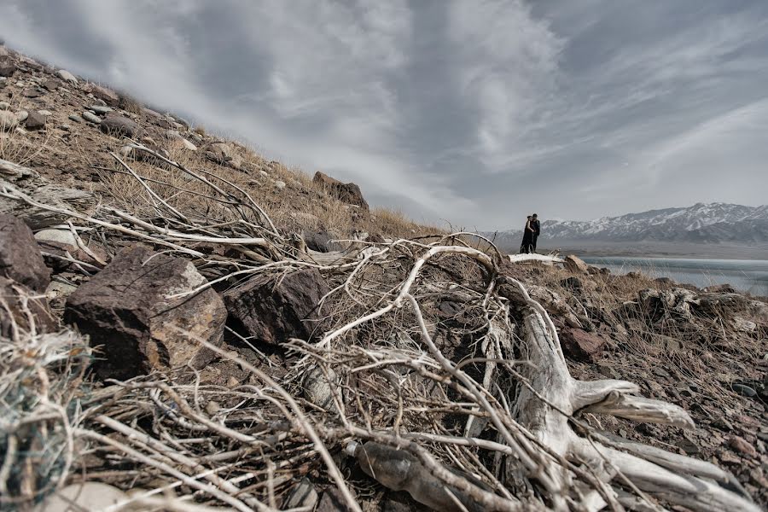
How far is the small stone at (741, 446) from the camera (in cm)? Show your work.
Endpoints: (728, 440), (757, 454)
True size ≈ 18.0 cm
Apparent size = √((757 − 728)² + (454 − 440)²) = 32 px
Focal length ≈ 320 px
Distance = focal length × true size / apparent size = 320 × 18.0 / 32 = 180.0 cm
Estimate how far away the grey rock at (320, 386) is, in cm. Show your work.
Endpoints: (320, 367), (320, 407)
True size ≈ 25.2 cm
Apparent size = 407 − 367 = 40 px
Distance = focal length × true size / apparent size = 320 × 25.2 / 40 = 201.6 cm
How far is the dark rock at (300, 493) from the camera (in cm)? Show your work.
Endpoints: (284, 500), (318, 499)
True size ≈ 14.6 cm
Apparent size = √((318 − 284)² + (500 − 499)²) = 34 px
Distance = focal length × true size / apparent size = 320 × 14.6 / 34 = 137.4 cm
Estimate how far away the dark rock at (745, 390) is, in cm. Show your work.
Endpoints: (731, 386), (757, 394)
True size ≈ 20.2 cm
Apparent size = √((757 − 731)² + (394 − 386)²) = 27 px
Distance = focal length × true size / apparent size = 320 × 20.2 / 27 = 239.4 cm
